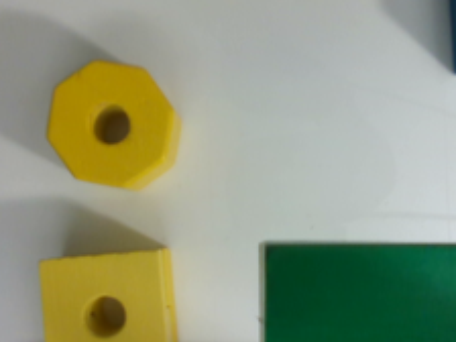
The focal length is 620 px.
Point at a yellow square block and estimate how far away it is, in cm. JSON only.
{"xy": [108, 314], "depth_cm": 28.2}
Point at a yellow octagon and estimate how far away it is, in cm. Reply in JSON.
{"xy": [115, 129], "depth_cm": 27.9}
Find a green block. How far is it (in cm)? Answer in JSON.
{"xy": [338, 330], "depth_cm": 5.7}
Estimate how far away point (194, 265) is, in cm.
28.4
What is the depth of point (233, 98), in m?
0.28
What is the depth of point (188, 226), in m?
0.28
